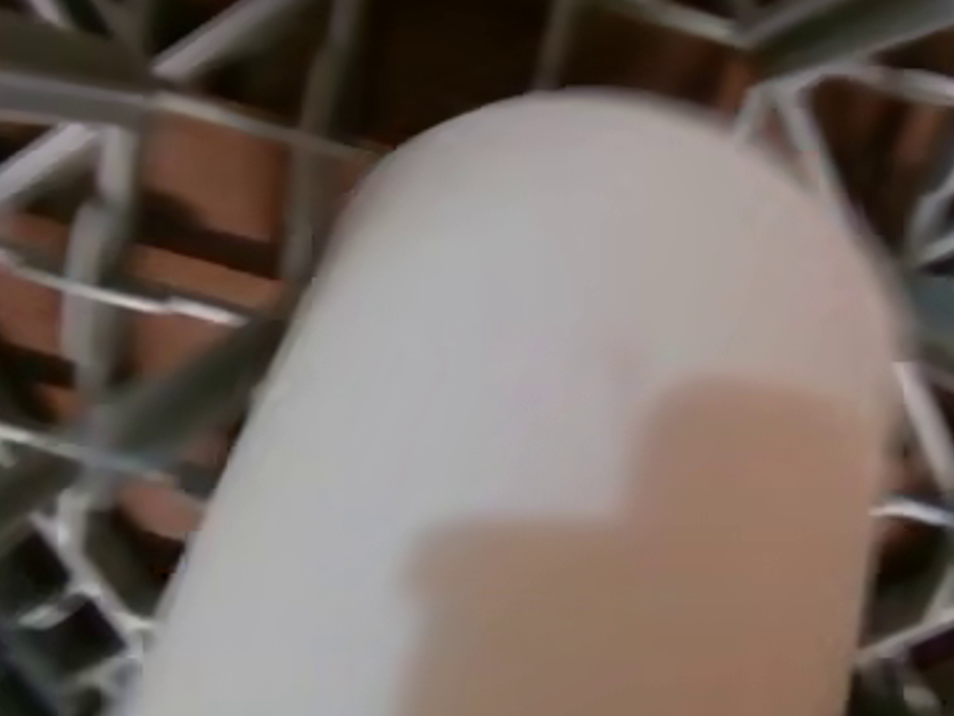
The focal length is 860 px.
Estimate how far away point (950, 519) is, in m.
0.179
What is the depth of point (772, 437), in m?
0.078
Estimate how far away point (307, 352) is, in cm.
8.6
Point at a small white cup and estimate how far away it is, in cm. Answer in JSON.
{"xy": [482, 511], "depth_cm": 7.2}
